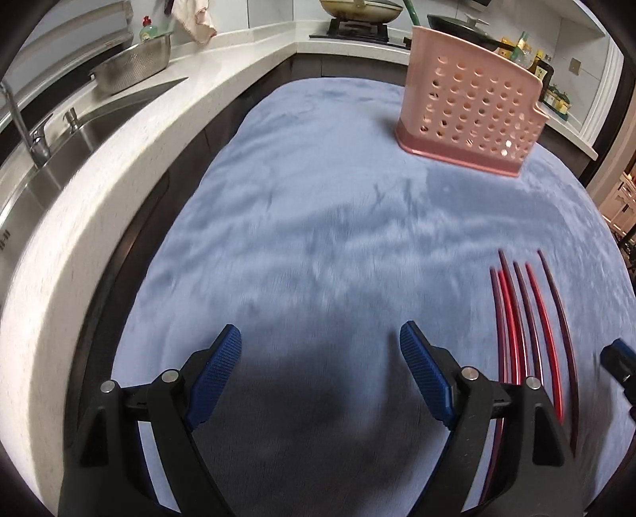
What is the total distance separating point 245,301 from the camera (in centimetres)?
13.9

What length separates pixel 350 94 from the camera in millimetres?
351

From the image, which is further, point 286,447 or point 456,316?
point 456,316

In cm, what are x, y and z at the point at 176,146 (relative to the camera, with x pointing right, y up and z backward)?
(-15.4, 12.1, -21.2)

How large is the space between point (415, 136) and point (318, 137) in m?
0.108

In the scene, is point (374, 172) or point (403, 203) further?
point (374, 172)

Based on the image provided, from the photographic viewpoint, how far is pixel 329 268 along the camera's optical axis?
156mm

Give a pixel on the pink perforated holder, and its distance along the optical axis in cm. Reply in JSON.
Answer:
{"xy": [473, 115], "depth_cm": 18.5}

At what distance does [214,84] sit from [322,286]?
1.052 ft

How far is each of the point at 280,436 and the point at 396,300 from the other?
0.103 meters

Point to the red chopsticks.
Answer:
(531, 319)

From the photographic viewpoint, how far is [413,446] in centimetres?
9.7

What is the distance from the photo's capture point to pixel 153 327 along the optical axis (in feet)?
0.426

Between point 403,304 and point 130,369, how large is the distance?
18.3 cm

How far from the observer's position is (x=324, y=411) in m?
0.108

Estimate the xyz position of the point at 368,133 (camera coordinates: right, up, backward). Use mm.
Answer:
(60, 148, -260)

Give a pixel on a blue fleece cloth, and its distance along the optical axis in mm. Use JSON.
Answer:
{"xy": [318, 223], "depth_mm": 178}

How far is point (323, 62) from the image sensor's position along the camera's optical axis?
0.564 meters

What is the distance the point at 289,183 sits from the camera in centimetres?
20.4

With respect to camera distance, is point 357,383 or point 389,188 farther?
point 389,188
